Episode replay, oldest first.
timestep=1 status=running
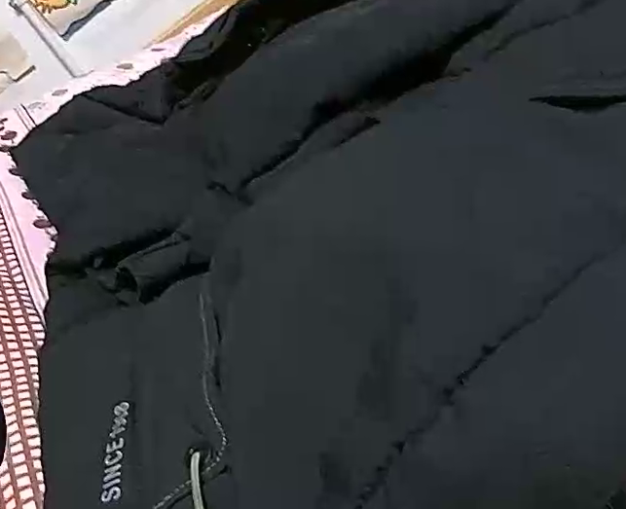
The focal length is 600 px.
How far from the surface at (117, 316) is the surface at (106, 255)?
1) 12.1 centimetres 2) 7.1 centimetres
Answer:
2) 7.1 centimetres
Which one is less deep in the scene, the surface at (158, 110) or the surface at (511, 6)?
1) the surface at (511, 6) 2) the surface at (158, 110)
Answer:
1) the surface at (511, 6)
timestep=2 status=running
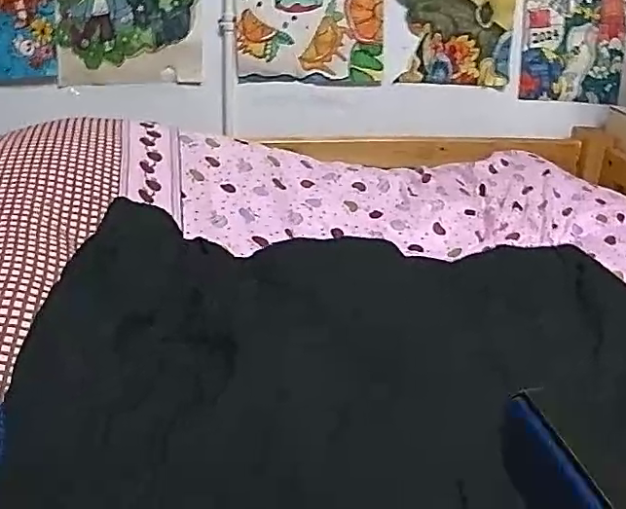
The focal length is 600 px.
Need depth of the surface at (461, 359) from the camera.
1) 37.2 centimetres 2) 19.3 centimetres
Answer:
1) 37.2 centimetres
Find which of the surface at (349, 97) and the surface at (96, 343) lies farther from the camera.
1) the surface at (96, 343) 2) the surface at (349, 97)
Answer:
2) the surface at (349, 97)
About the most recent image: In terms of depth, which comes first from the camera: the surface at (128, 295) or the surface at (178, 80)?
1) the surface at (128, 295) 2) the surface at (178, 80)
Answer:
1) the surface at (128, 295)
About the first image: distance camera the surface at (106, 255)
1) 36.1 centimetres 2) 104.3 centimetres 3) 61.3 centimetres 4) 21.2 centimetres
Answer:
1) 36.1 centimetres
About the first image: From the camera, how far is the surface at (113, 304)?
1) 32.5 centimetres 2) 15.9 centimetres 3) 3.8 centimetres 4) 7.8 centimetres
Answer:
1) 32.5 centimetres
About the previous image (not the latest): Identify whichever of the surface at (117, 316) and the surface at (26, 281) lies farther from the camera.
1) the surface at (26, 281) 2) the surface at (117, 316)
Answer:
1) the surface at (26, 281)
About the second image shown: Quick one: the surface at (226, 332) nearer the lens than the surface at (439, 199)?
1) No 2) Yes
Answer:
2) Yes
